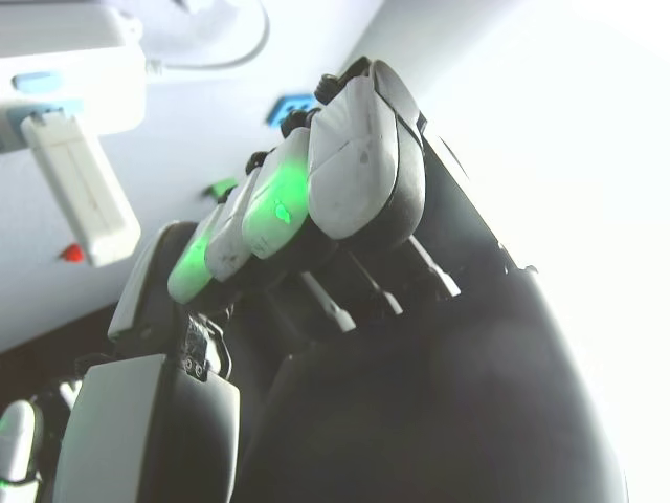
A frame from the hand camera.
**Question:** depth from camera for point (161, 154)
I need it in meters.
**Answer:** Roughly 0.350 meters

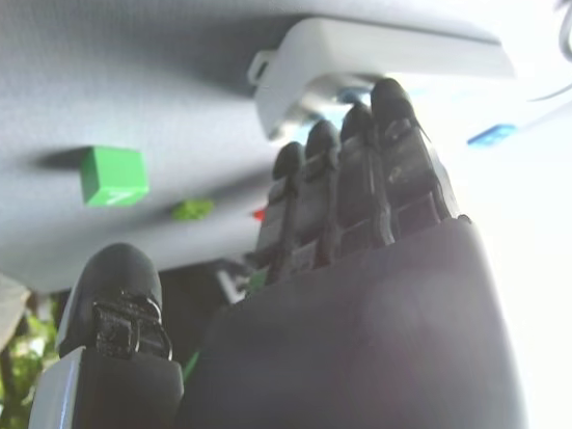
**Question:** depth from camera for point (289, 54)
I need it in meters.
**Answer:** Roughly 0.166 meters

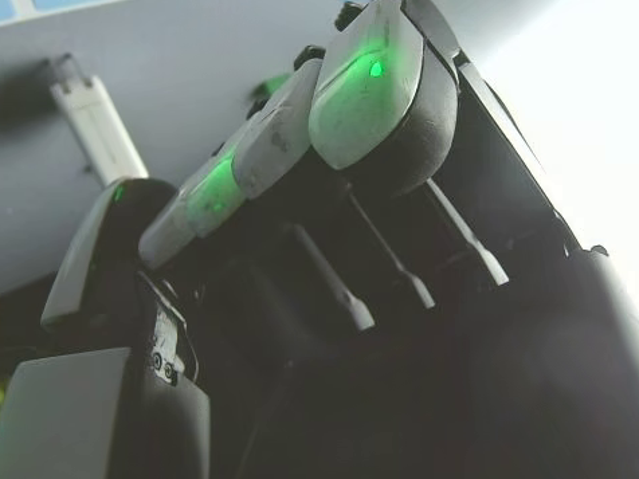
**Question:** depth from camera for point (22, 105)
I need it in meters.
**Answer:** Roughly 0.347 meters

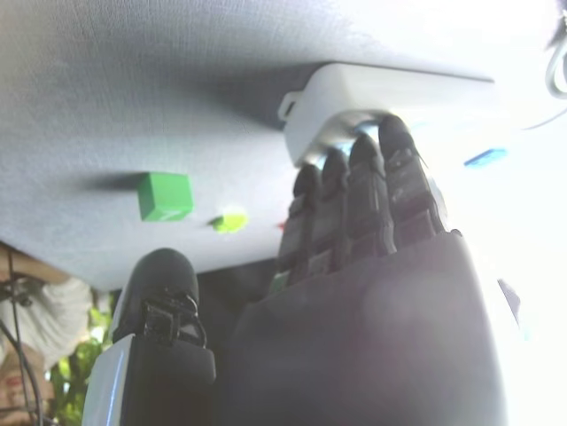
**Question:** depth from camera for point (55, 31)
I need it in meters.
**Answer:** Roughly 0.106 meters

